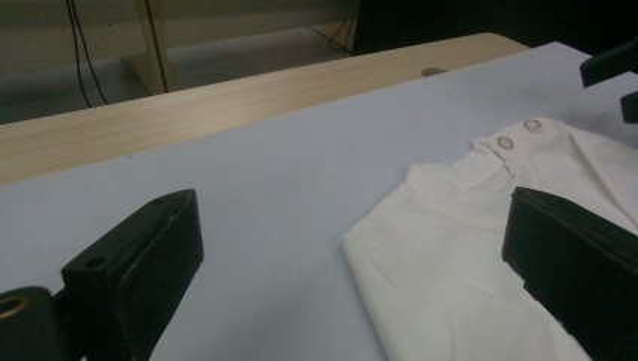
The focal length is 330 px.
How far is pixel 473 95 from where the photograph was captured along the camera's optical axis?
12.71 inches

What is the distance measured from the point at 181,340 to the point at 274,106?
222mm

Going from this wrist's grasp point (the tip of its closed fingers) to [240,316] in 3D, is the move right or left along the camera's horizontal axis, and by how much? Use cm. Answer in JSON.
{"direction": "left", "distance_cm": 4.5}

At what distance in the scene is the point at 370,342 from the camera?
142 mm

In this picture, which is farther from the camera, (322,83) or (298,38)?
(298,38)

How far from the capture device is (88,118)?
0.261m

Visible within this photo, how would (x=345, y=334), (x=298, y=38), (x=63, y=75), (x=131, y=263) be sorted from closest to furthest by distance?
(x=131, y=263) → (x=345, y=334) → (x=63, y=75) → (x=298, y=38)

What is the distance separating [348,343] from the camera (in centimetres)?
14.0

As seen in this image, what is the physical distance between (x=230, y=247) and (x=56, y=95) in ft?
5.121

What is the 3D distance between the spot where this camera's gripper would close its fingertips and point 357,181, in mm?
98

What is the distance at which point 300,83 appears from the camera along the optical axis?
0.345 m

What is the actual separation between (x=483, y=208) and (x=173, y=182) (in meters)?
0.194

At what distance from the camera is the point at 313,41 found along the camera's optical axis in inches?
80.09

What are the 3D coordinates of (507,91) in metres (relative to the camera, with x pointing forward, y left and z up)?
(0.344, -0.200, 0.095)

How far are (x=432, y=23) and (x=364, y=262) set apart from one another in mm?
1052

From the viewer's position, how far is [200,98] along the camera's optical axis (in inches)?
11.87

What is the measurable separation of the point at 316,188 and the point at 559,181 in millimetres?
183

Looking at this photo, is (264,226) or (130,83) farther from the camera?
(130,83)

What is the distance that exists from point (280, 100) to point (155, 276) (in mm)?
267

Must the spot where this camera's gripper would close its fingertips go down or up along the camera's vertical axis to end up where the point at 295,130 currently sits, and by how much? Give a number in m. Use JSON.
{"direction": "up", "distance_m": 0.046}

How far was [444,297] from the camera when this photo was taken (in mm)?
157

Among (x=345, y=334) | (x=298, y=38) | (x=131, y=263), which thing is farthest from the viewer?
(x=298, y=38)

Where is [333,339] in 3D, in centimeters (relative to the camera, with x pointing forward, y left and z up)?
(14.1, -0.6, -6.9)

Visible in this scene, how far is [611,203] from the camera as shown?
0.230m

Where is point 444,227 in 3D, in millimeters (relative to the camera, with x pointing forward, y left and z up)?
(192, -73, -28)

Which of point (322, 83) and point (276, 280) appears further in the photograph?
point (322, 83)

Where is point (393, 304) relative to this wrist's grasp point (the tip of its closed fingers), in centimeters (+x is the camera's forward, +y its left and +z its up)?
(3.7, -2.5, -5.0)
